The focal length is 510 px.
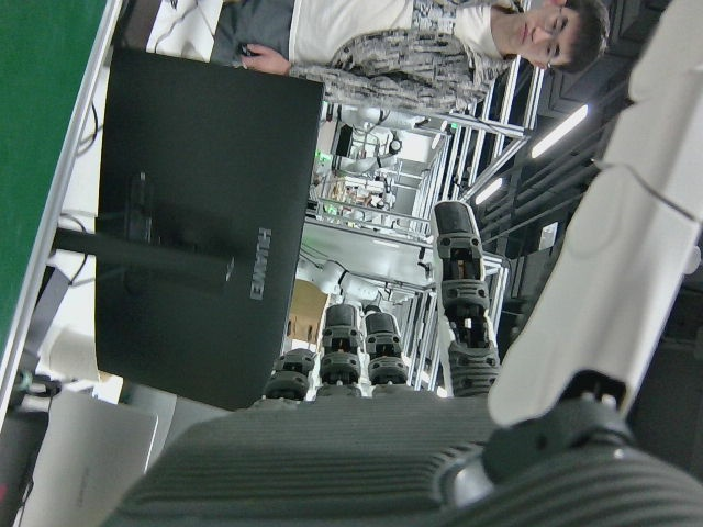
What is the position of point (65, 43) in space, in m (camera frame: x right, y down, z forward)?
(-0.179, -0.140, 0.315)

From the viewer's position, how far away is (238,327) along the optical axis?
0.78 meters

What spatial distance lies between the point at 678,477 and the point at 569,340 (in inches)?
0.95

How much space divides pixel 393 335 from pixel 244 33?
4.614 feet

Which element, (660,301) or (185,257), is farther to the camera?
(185,257)

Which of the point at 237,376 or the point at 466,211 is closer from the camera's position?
the point at 466,211

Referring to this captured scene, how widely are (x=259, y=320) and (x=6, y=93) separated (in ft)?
1.72

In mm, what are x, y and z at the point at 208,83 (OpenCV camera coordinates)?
(-199, -253, 701)

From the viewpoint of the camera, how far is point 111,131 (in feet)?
2.44

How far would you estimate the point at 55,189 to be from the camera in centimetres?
34.4

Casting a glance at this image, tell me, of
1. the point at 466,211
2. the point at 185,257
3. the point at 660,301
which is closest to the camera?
the point at 660,301

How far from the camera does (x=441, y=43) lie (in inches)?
57.38

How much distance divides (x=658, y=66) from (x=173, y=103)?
0.72m

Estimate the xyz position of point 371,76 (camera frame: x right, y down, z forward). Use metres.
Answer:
(0.056, -0.564, 1.503)

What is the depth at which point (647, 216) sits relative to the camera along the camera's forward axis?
81 millimetres

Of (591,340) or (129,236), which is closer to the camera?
(591,340)

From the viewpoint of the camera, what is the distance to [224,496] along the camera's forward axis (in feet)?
0.30

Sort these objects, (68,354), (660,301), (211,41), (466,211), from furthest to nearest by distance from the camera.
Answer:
(211,41)
(68,354)
(466,211)
(660,301)

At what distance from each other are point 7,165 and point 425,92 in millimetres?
1392

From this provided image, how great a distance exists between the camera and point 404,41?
4.757 feet

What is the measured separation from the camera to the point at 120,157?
749 millimetres

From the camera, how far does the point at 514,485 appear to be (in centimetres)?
7.5

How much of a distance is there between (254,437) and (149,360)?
31.64 inches
